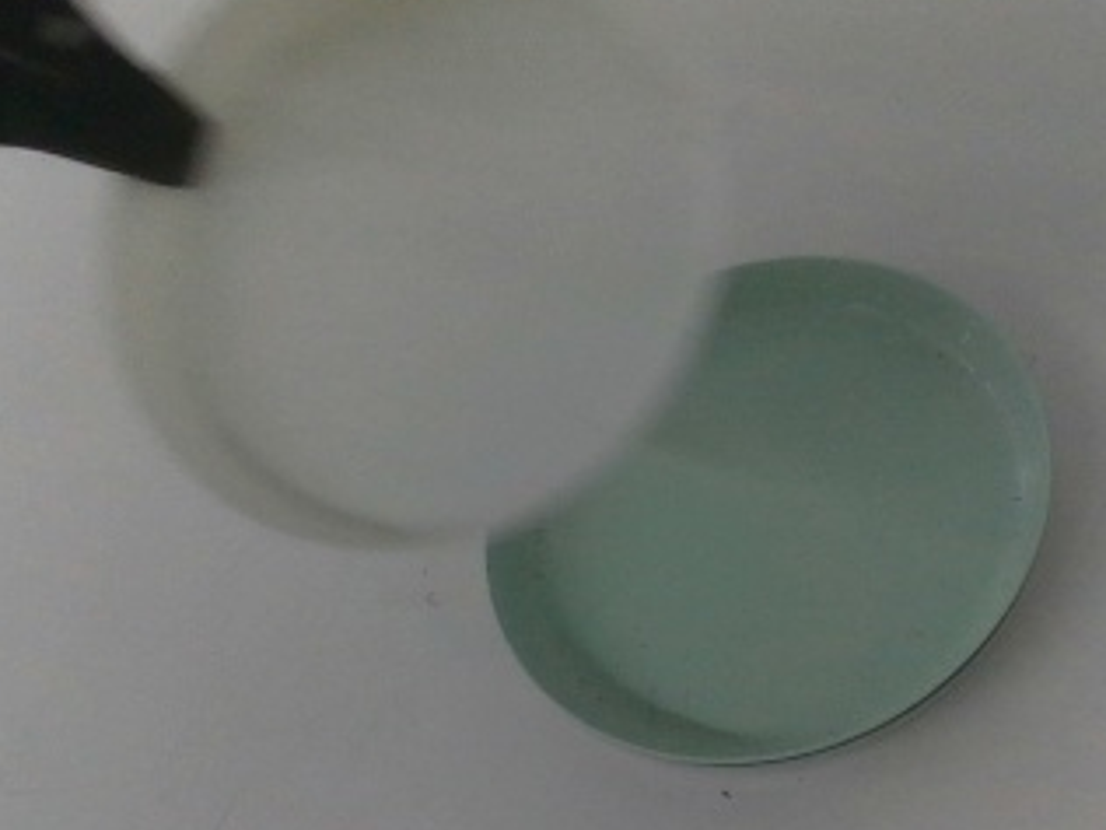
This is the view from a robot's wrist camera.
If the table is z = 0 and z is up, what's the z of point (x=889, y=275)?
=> Its height is 15 millimeters.
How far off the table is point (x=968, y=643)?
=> It's 16 millimeters up.
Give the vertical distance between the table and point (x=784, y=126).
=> Its height is 0 millimeters.
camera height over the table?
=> It's 455 millimeters up.
